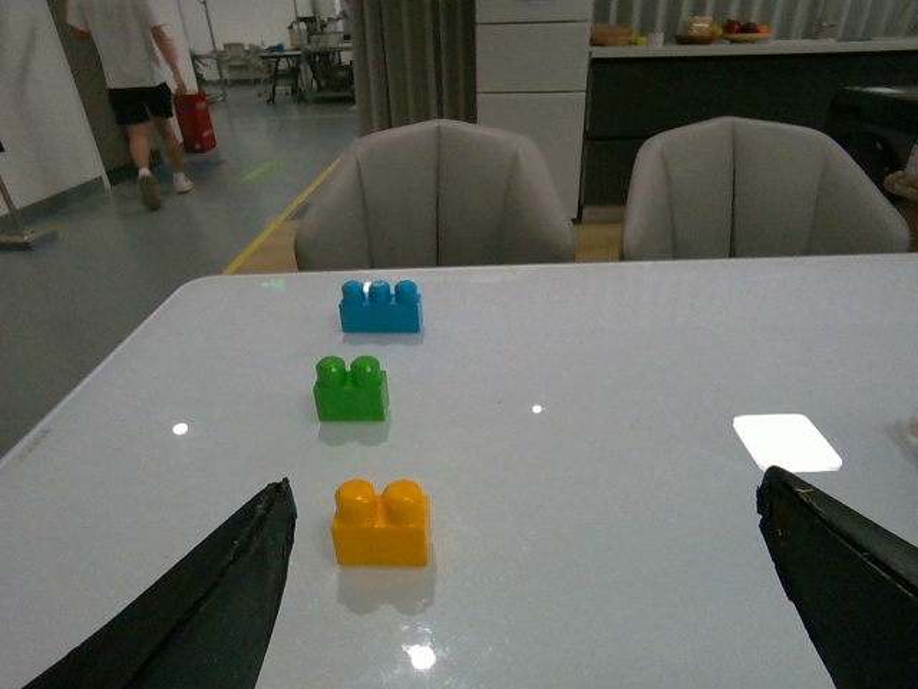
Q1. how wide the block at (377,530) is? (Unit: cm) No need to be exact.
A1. About 7cm

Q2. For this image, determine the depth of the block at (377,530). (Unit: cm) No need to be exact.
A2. About 39cm

